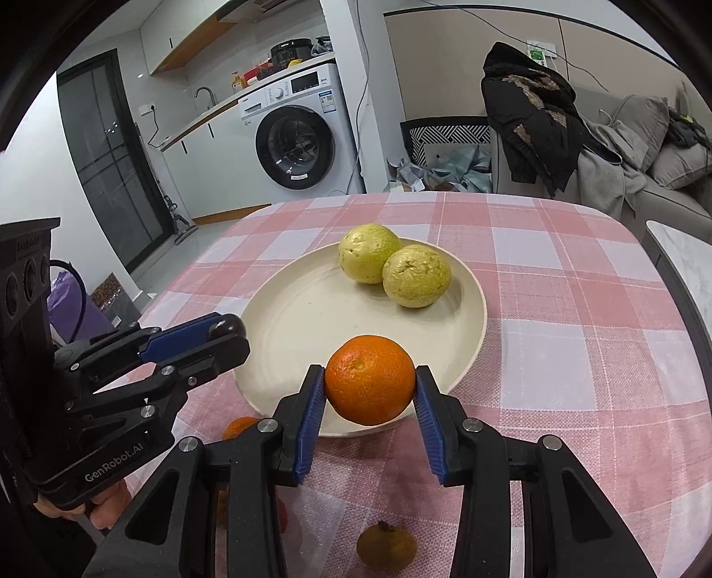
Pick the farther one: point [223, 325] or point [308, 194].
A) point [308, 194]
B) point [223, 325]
A

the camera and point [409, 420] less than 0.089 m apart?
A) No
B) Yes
A

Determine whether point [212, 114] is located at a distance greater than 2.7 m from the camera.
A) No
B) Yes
A

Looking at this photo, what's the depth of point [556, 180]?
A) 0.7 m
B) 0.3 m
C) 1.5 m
A

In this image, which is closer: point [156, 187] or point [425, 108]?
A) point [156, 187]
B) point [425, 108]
B

